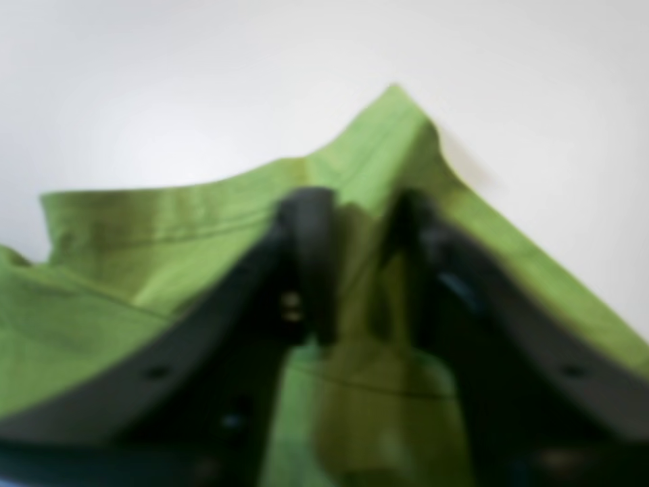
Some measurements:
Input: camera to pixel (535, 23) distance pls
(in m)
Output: About 0.13 m
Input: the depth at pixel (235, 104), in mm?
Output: About 148 mm
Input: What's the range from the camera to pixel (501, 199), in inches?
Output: About 5 in
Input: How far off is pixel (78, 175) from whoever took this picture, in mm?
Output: About 158 mm
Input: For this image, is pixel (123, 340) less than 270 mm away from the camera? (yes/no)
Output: Yes
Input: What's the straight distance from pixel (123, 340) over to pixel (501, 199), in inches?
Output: About 5 in
